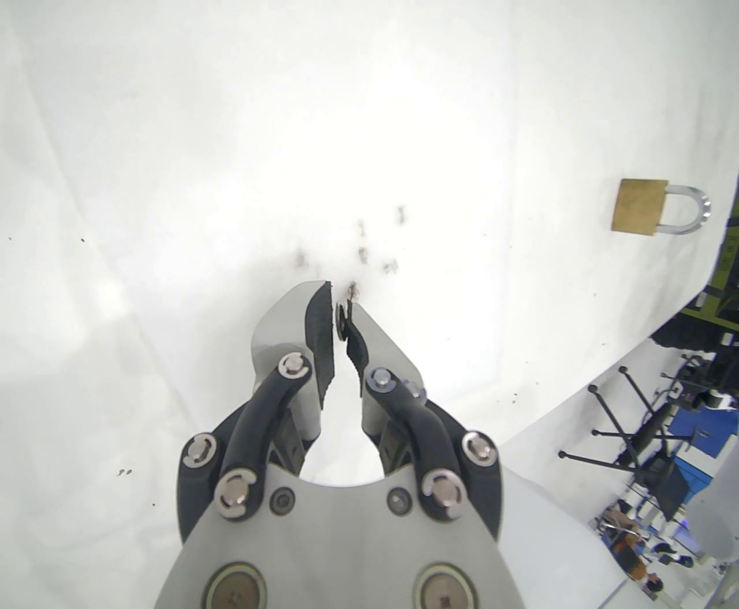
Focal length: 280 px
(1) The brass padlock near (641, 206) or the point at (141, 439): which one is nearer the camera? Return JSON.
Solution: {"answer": "point at (141, 439)"}
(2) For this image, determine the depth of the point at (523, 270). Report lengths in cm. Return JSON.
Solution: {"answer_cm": 20.1}
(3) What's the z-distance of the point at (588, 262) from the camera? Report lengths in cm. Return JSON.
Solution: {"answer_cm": 23.8}
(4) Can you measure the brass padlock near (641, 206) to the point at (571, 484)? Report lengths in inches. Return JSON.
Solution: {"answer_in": 145.3}
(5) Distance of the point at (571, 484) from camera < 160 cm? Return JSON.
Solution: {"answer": false}
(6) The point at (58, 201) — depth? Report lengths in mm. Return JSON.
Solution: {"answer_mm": 86}
